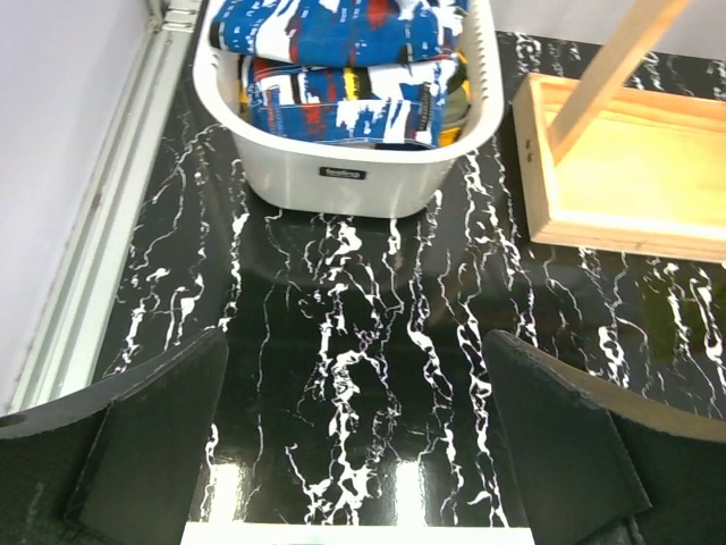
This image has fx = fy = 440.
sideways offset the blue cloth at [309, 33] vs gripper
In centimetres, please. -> 5.2 cm to the left
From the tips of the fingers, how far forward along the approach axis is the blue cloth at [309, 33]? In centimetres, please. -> 35.3 cm
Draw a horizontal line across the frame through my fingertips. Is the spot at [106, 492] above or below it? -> below
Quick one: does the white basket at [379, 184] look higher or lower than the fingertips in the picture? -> higher
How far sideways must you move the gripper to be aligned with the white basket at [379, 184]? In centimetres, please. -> 1.5 cm to the right
